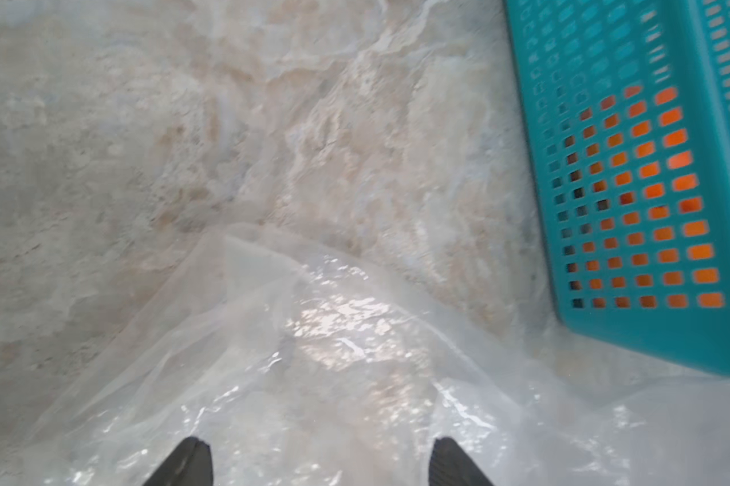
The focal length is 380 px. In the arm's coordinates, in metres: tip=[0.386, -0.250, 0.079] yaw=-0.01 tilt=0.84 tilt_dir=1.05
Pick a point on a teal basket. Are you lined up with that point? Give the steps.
Teal basket: at (686, 140)
Where the gripper would land if it went straight down: (242, 399)
Offset right in the picture ≈ 0.178 m
Offset up in the picture ≈ 0.105 m
Picture right, in the arm's axes = (cos(yaw), sin(yaw)) = (cos(-0.01), sin(-0.01)) = (1.000, -0.010)
Picture up, in the arm's axes = (-sin(yaw), cos(yaw)) = (0.010, 1.000)
Move = offset right × picture right + offset up × picture up = 0.178 × (1.000, -0.010) + 0.105 × (0.010, 1.000) = (0.179, 0.103) m
New position = tip + move = (0.386, -0.250) + (0.179, 0.103) = (0.565, -0.147) m
Length of the move = √(0.179² + 0.103²) = 0.207 m
Lined up (within 0.02 m)? 0.207 ≥ 0.02, so no
